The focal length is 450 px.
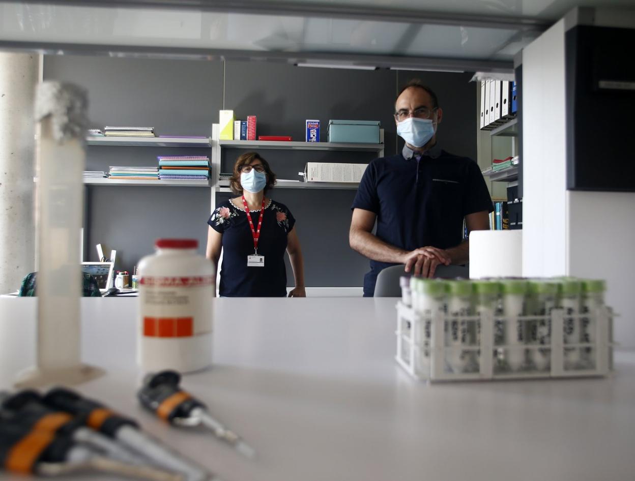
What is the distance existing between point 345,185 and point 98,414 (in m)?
3.34

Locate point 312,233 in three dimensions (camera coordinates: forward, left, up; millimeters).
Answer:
(3814, 41, 58)

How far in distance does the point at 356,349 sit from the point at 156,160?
3.39m

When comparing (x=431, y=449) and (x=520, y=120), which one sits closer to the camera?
(x=431, y=449)

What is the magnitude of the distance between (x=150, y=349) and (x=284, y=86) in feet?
11.8

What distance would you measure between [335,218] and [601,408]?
133 inches

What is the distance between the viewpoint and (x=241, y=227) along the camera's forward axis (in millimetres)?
2605

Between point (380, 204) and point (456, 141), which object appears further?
point (456, 141)

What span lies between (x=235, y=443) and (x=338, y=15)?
678 mm

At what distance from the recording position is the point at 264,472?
1.08 feet

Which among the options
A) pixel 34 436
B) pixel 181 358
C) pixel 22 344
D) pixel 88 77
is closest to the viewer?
pixel 34 436

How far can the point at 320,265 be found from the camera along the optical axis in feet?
12.5

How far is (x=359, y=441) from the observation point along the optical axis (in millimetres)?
380

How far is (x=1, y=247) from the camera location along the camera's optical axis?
307 cm

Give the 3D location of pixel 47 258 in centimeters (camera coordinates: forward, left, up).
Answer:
(48, 29, -2)

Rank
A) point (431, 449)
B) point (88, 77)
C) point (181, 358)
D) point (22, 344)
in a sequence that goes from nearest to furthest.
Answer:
1. point (431, 449)
2. point (181, 358)
3. point (22, 344)
4. point (88, 77)

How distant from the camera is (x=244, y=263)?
255cm

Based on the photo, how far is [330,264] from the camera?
380 cm

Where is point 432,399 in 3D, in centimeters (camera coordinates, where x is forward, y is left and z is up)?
(48, -12, -17)

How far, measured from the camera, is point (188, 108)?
3.74 m

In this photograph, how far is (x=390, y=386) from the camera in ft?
1.70

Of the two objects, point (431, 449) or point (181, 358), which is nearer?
point (431, 449)

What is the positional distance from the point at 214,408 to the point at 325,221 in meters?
3.39
